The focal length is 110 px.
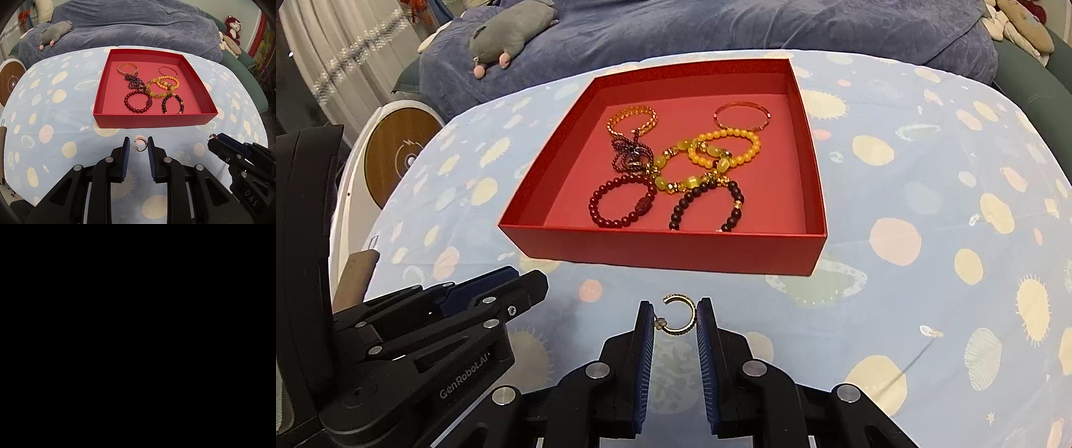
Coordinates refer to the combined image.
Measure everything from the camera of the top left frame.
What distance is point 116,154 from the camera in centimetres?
8.8

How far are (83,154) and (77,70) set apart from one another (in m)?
0.261

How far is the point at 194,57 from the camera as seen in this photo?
1.401 feet

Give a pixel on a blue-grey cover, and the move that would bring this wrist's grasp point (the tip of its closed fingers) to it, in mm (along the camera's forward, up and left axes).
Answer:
(129, 26), offset (634, 853, 81)

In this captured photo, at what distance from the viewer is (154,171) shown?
72 mm

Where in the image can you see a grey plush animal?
[55, 33]

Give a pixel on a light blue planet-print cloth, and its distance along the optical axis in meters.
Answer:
[51,120], 0.184 meters

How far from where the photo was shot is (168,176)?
6.4 centimetres

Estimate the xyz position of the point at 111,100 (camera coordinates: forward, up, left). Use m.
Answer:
(0.227, 0.025, 0.058)

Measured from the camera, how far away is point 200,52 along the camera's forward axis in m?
0.797

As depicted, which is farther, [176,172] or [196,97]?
[196,97]

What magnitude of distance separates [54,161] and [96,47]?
0.828 meters

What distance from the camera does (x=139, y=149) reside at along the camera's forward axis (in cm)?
17.8

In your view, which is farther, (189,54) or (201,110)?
(189,54)

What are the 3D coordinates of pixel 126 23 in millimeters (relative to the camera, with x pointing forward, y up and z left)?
(814, 910, 124)

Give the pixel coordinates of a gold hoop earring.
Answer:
[142, 144]

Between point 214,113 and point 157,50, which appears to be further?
point 157,50

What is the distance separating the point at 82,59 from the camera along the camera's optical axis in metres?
0.322

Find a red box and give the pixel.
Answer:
(152, 121)

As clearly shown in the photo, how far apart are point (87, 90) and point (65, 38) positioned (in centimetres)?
89.7

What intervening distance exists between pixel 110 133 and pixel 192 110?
0.194 metres

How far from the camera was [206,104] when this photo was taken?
0.708 feet
